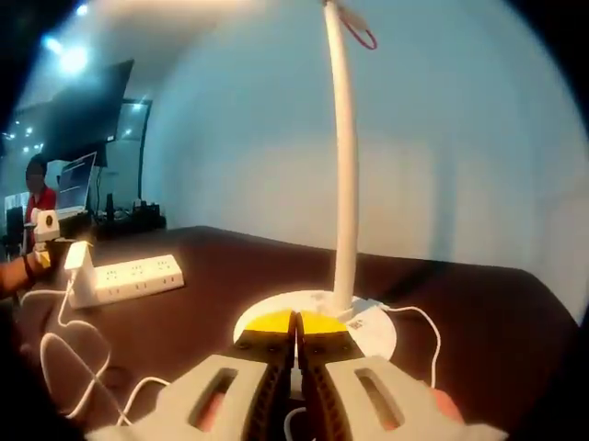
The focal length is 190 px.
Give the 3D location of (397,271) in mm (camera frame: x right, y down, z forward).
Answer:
(180, 86, 307)

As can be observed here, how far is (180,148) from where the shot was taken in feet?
3.338

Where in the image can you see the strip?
(129, 277)

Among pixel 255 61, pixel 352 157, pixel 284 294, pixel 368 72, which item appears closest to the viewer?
pixel 352 157

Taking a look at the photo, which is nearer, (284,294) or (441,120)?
(284,294)

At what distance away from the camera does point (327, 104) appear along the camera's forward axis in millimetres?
447

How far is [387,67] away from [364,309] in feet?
1.733

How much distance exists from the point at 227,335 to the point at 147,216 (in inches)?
58.47

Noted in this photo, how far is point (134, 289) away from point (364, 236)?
0.461 meters

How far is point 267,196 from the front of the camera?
1.980 ft

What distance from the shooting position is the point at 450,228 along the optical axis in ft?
1.045

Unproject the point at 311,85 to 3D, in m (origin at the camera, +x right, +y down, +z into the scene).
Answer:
(0.046, -0.398, 0.464)

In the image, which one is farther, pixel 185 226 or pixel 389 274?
pixel 185 226

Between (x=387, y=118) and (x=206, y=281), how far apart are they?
0.492 metres

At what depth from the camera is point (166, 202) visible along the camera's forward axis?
1251 mm

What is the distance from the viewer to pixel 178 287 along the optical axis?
24.0 cm

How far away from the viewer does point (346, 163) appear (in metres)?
0.150

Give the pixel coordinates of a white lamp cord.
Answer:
(76,358)

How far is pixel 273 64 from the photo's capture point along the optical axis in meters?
0.532

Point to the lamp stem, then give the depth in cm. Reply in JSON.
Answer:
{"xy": [343, 166], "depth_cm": 15.1}
